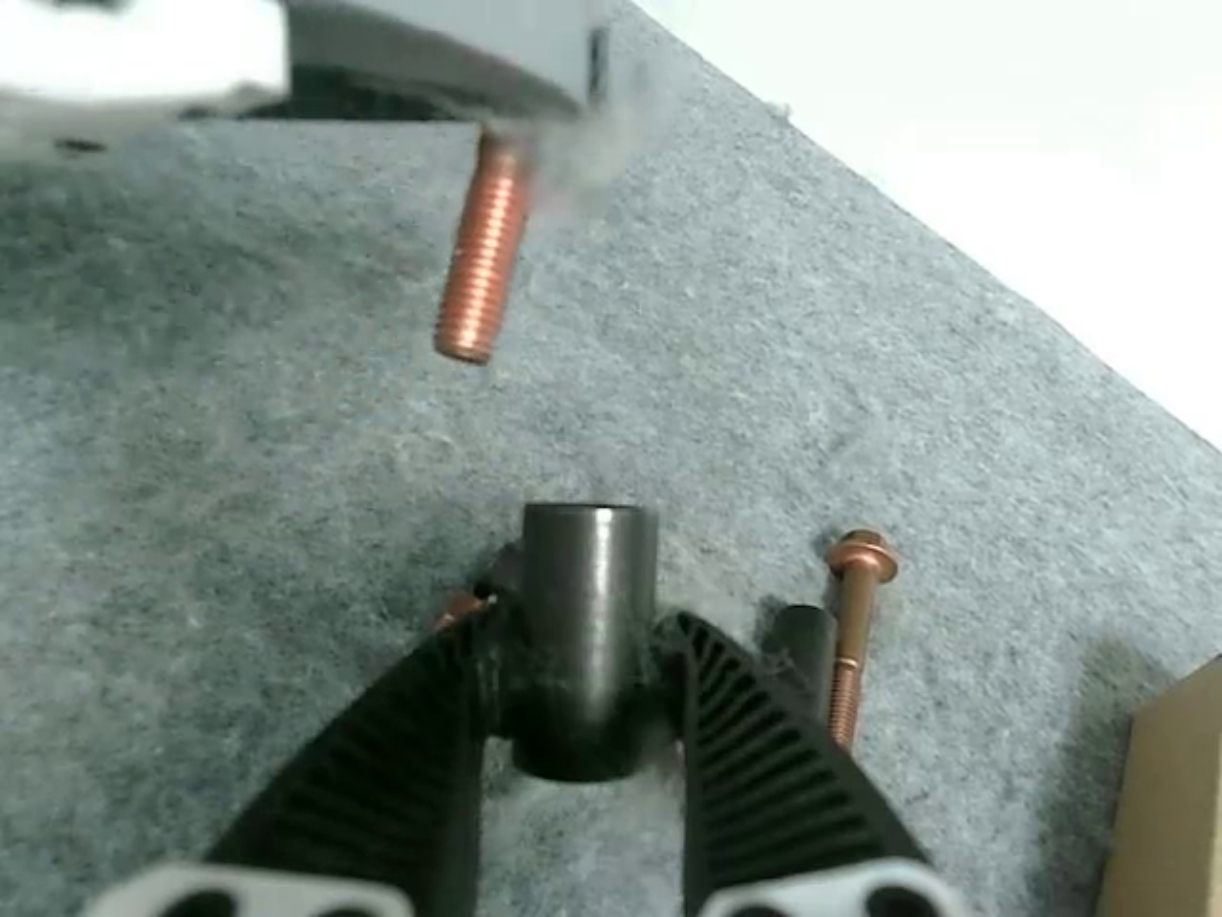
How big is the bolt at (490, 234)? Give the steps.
Physical size ≈ 3.1 cm
Edge pixels: (460, 360), (512, 143)
Size in pixels = √((512 - 460)² + (360 - 143)²) = 223 px
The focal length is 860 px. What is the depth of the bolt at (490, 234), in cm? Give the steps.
Depth = focal length · physical size / size in pixels = 860 · 3.1 / 223 = 12.0 cm
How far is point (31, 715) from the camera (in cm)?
16.0
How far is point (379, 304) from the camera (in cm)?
26.0
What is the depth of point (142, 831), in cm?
15.6
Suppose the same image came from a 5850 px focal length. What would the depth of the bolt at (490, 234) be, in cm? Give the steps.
Depth = focal length · physical size / size in pixels = 5850 · 3.1 / 223 = 81.3 cm
